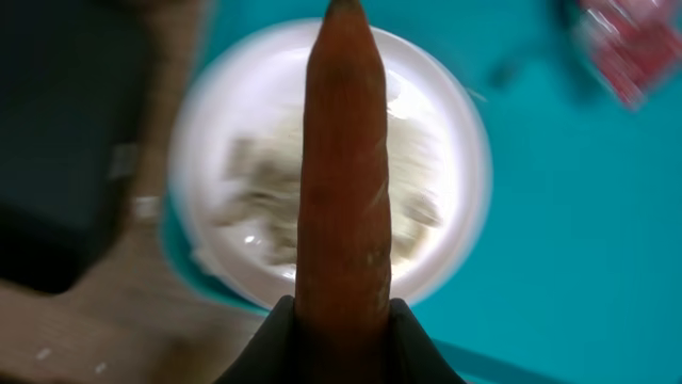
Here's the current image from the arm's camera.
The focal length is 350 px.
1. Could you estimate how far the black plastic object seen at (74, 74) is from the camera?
21.6 cm
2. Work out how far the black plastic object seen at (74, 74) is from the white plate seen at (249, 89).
11.6 cm
